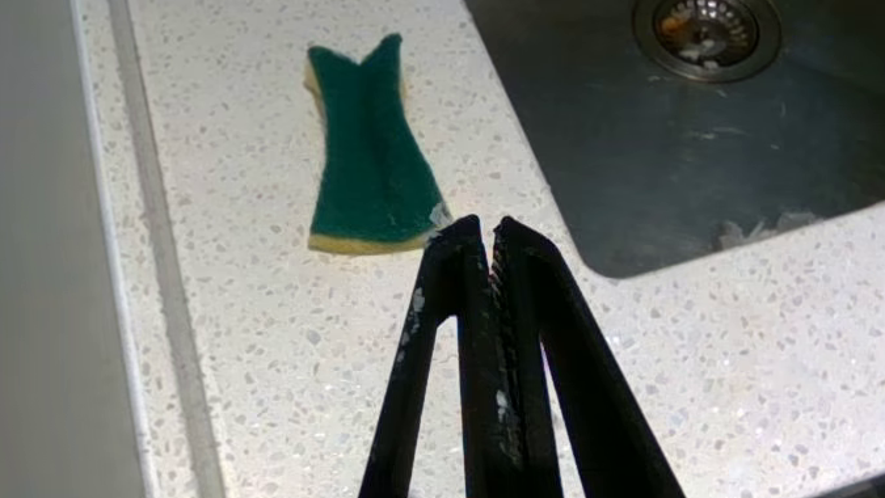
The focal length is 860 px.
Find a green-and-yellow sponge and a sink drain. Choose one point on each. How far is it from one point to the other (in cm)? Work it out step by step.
Green-and-yellow sponge: at (382, 209), depth ~ 33.4 cm
Sink drain: at (708, 25), depth ~ 69.9 cm
Offset across the image ~ 31.2 cm
Depth offset = 69.9 - 33.4 = 36.5 cm
Straight-line distance = sqrt(offset across the image**2 + depth offset**2) = sqrt(31.2**2 + 36.5**2) = 48.0 cm
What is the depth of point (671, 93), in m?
0.668
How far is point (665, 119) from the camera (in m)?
0.653
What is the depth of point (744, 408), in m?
0.311
